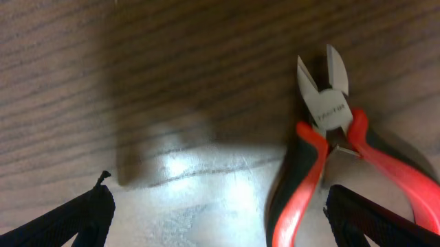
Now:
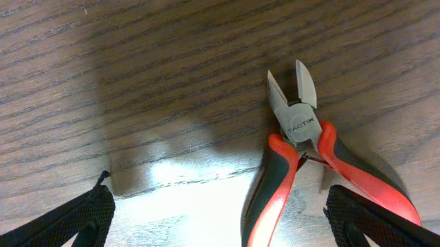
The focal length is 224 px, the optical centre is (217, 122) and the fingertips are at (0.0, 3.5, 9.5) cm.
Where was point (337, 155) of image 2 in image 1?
[369, 144]
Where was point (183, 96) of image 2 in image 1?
[206, 86]
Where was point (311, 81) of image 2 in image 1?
[343, 67]
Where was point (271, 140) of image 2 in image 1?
[299, 129]
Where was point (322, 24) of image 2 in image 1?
[355, 8]
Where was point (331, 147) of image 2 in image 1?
[362, 135]
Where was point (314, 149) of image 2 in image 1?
[345, 137]
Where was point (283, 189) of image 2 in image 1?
[310, 180]
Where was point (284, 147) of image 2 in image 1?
[312, 136]
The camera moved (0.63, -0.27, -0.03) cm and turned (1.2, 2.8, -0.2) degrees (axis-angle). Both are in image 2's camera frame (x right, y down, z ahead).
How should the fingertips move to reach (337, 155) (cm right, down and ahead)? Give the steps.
In image 1: (369, 144)
Lens distortion: small
Corrected for the turn = (369, 144) rotated by (-1.2, -2.8, 0.2) degrees = (354, 148)
Disparity in x = 354 - 337 = 17 px
Pixels from centre = 354 - 217 = 137 px
Depth = (focal length * move right - pixels from centre * move ahead) / disparity = (224 * 0.63 - 137 * (-0.03)) / 17 = (141.12 - (-4.11)) / 17 = 145.23 / 17 = 8.5 cm
Right of the camera = (x - centre x) * depth / focal length = (337 - 217) * 8.5 / 224 = 4.6 cm
Down from the camera = (y - centre y) * depth / focal length = (155 - 122) * 8.5 / 224 = 1.3 cm
From the fingertips = (right, down, depth) - fingertips = (4.6, 1.3, 8.5) - (0.0, 3.5, 9.5) = (4.6, -2.2, -1.0) cm
Between the fingers? no
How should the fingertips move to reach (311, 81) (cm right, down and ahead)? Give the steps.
In image 1: (343, 67)
Lens distortion: small
Corrected for the turn = (343, 67) rotated by (-1.2, -2.8, 0.2) degrees = (329, 74)
Disparity in x = 329 - 311 = 18 px
Pixels from centre = 329 - 217 = 112 px
Depth = (focal length * move right - pixels from centre * move ahead) / disparity = (224 * 0.63 - 112 * (-0.03)) / 18 = (141.12 - (-3.36)) / 18 = 144.48 / 18 = 8.0 cm
Right of the camera = (x - centre x) * depth / focal length = (311 - 217) * 8.0 / 224 = 3.4 cm
Down from the camera = (y - centre y) * depth / focal length = (81 - 122) * 8.0 / 224 = -1.5 cm
From the fingertips = (right, down, depth) - fingertips = (3.4, -1.5, 8.0) - (0.0, 3.5, 9.5) = (3.4, -5.0, -1.5) cm
Between the fingers? no
